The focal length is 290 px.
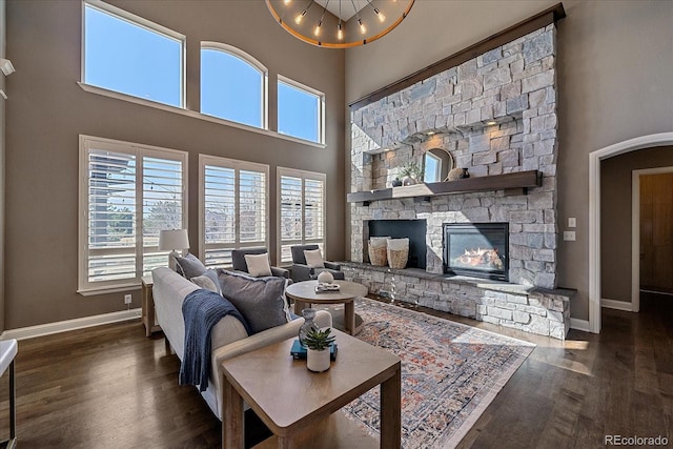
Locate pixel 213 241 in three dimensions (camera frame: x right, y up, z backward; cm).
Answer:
(-208, -29, -485)

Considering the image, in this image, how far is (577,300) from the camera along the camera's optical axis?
144 inches

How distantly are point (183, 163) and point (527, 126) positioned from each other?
16.6 ft

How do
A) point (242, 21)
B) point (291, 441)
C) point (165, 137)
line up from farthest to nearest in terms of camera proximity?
point (242, 21), point (165, 137), point (291, 441)

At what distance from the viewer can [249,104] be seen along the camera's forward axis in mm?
5434

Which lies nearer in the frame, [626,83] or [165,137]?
[626,83]

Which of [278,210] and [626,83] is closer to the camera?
[626,83]

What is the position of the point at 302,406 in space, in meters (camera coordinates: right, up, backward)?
(-0.14, -0.75, -1.18)

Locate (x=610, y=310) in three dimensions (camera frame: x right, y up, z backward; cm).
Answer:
(425, -134, -443)

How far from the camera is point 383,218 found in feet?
19.1

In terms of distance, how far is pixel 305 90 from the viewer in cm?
631

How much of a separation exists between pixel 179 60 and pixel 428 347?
554cm

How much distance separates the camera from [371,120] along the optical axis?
5.99m

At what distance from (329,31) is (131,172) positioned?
332cm

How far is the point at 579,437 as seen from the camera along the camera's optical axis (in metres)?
1.80

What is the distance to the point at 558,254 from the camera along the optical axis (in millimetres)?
3838

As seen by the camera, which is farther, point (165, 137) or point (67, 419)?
point (165, 137)

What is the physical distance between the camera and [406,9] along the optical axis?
2.29 metres

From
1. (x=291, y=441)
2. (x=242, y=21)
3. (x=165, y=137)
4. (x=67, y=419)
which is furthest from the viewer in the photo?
(x=242, y=21)

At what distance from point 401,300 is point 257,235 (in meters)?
2.87

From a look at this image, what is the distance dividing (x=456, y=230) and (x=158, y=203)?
15.4ft

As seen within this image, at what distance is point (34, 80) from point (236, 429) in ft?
15.1

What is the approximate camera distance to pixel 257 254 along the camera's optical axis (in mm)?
4871
